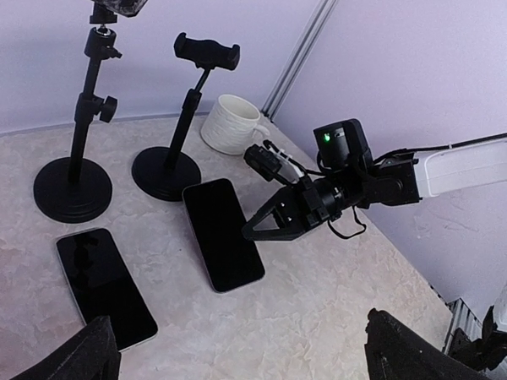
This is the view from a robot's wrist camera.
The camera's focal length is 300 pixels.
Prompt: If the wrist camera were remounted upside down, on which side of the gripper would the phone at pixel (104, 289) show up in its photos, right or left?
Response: right

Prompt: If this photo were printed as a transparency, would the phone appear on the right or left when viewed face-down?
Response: right

